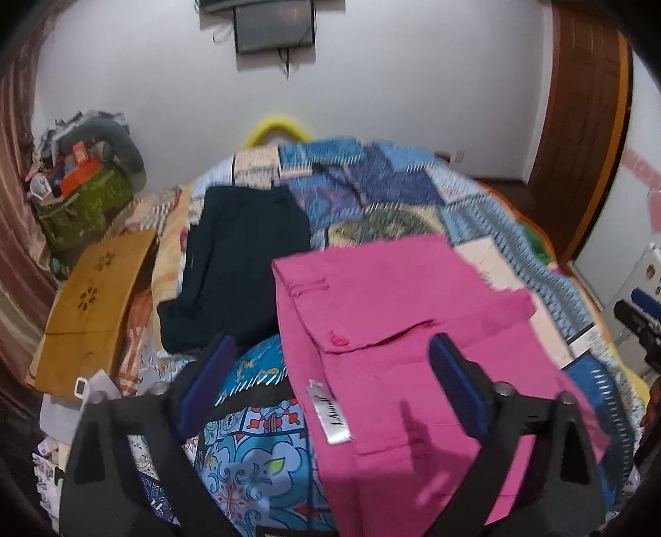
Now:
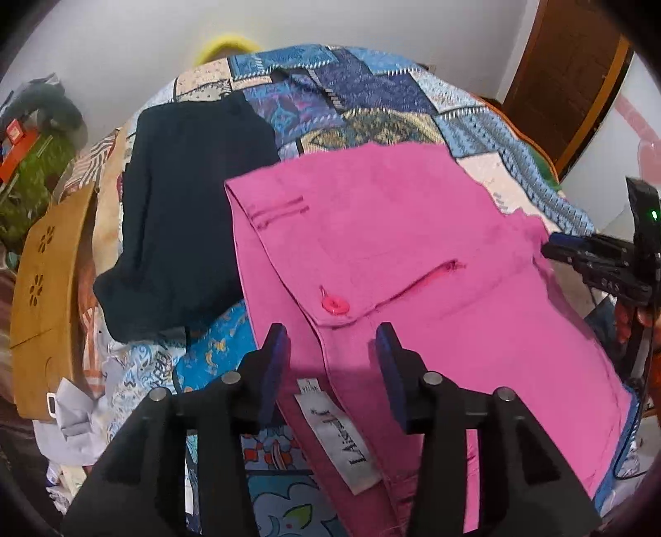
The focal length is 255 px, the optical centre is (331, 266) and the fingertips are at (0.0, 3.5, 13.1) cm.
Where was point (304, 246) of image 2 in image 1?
[324, 308]
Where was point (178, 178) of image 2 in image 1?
[235, 248]
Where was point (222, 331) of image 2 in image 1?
[253, 354]
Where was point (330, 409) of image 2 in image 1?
[326, 396]
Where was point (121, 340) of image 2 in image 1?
[171, 351]
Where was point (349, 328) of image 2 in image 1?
[347, 354]
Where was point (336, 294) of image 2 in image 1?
[341, 336]
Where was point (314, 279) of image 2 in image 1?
[328, 327]
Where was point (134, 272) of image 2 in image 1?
[192, 306]
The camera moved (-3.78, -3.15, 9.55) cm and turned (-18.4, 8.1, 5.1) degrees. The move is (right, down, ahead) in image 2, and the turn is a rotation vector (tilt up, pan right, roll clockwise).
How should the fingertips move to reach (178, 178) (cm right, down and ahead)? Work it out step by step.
Match in image 1: (235, 248)
Lens distortion: too large to triangulate
Depth by eye: about 24.7 cm
Right of the camera: about -18.1 cm
Down from the camera: about -10.4 cm
From the fingertips = (right, down, depth) - fingertips = (-18.1, -10.4, 24.7) - (0.0, 3.5, 13.1) = (-18.1, -13.9, 11.6) cm
Between the fingers? no
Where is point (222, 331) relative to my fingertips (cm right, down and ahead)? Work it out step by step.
Match in image 1: (253, 354)
Lens distortion: too large to triangulate
Depth by eye: about 20.6 cm
Right of the camera: about -9.7 cm
Down from the camera: about 5.7 cm
From the fingertips = (right, down, depth) - fingertips = (-9.7, 5.7, 20.6) - (0.0, 3.5, 13.1) = (-9.7, 2.2, 7.5) cm
Between the fingers? no
